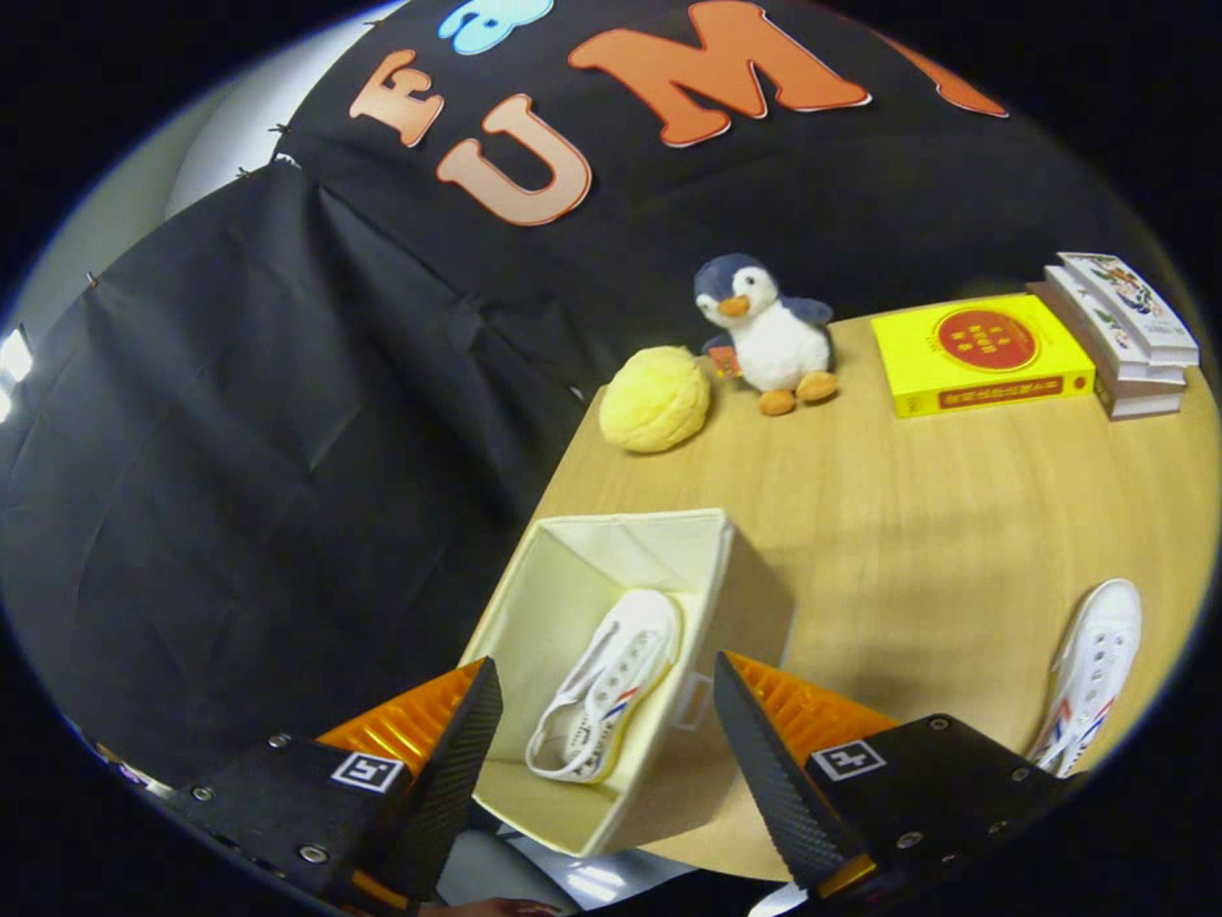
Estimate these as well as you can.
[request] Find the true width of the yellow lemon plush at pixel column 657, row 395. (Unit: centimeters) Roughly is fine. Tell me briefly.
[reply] That'd be about 14 cm.
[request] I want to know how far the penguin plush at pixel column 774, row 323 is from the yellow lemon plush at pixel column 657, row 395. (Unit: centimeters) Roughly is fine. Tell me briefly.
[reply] Approximately 17 cm.
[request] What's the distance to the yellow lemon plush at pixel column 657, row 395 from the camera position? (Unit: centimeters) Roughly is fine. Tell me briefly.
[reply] The camera is 51 cm from the yellow lemon plush at pixel column 657, row 395.
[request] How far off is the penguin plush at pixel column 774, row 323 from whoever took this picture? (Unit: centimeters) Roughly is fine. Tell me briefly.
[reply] I'd estimate 42 cm.
